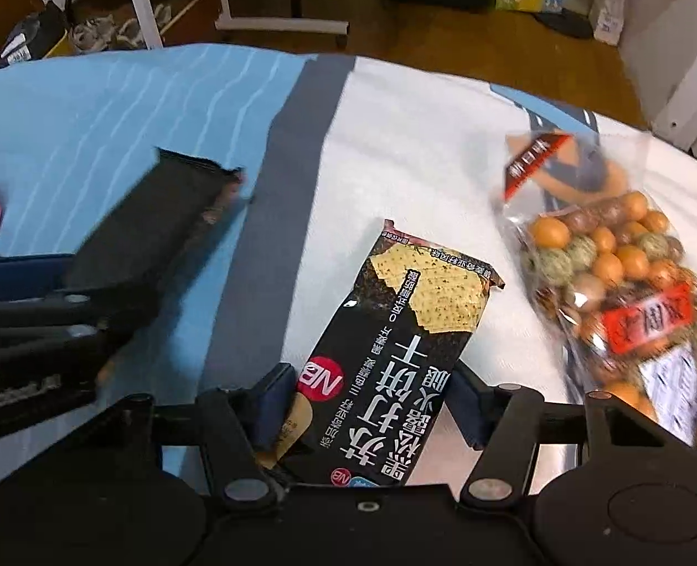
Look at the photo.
- Compute the depth of the spot at pixel (x=193, y=141) in camera coordinates.
- Maybe 8.9 inches.
- How far into the scene is the spot at pixel (x=669, y=296), counting from the camera?
- Its depth is about 5.7 inches.
- What's the distance to the spot at pixel (x=130, y=274) from the camera position?
- Somewhere near 5.8 inches.
- need distance the spot at pixel (x=251, y=322) to the spot at pixel (x=517, y=341)
- It comes to 4.5 inches.
